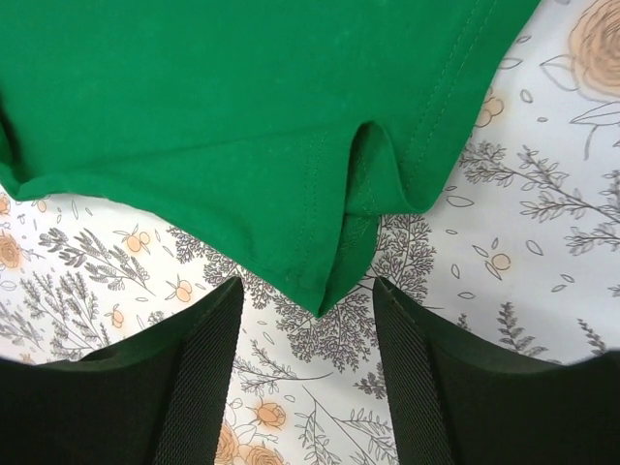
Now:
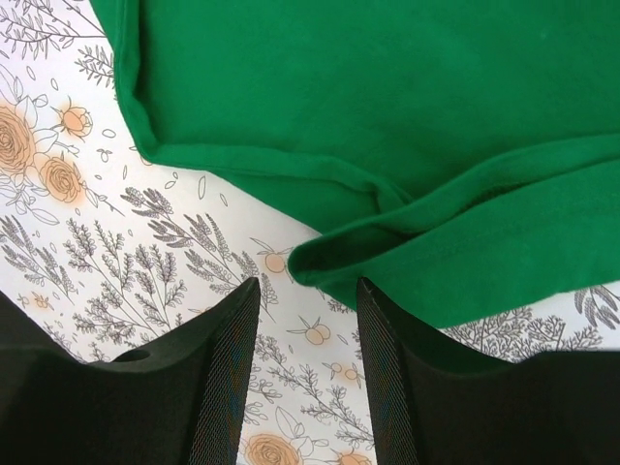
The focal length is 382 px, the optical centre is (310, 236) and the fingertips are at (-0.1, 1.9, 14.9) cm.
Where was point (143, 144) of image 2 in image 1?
[12, 190]
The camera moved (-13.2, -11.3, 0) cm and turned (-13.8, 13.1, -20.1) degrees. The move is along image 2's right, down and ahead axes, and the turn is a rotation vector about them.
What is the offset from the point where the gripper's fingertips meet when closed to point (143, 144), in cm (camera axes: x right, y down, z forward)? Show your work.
Match in image 1: (12, 190)
Lens distortion: small
With the camera's turn undone = (12, 190) rotated by (13.8, -13.1, 20.1) degrees = (-140, -95)
Shift in x = -140 - 143 = -283 px
Pixels from centre = -140 - 310 = -450 px
Depth = (focal length * move right - pixels from centre * move ahead) / shift = (382 * (-13.2) - (-450) * 0) / (-283) = (-5042.4 - 0) / (-283) = -5042.4 / (-283) = 17.8 cm
Right of the camera = (x - centre x) * depth / focal length = (143 - 310) * 17.8 / 382 = -7.8 cm
Down from the camera = (y - centre y) * depth / focal length = (144 - 236) * 17.8 / 382 = -4.3 cm
From the fingertips = (right, down, depth) - fingertips = (-7.8, -4.3, 17.8) - (-0.1, 1.9, 14.9) = (-7.7, -6.2, 2.9) cm
Between the fingers? no
